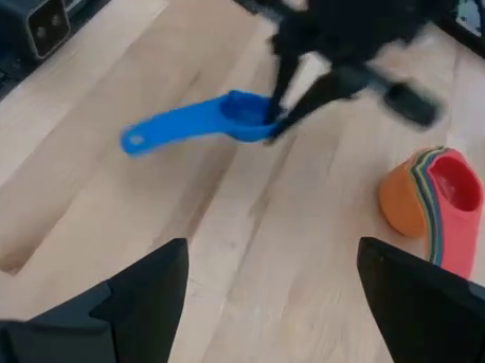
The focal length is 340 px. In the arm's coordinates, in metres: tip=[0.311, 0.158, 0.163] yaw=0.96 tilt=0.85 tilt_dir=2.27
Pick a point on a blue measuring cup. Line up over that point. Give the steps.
Blue measuring cup: pixel (231, 114)
Spot straight below the gripper: (188, 312)
Gap right in the picture ≈ 0.014 m
Gap up in the picture ≈ 0.138 m
Picture right, in the arm's axes = (cos(yaw), sin(yaw)) = (cos(0.96), sin(0.96)) = (0.574, 0.819)
Picture up, in the arm's axes = (-sin(yaw), cos(yaw)) = (-0.819, 0.574)
Move = gap right × picture right + gap up × picture up = 0.014 × (0.574, 0.819) + 0.138 × (-0.819, 0.574) = (-0.105, 0.091) m
New position = tip + move = (0.311, 0.158) + (-0.105, 0.091) = (0.206, 0.249) m
Distance to move = √((-0.105)² + 0.091²) = 0.139 m
Lined up before the move (within 0.02 m)? 0.139 ≥ 0.02, so no
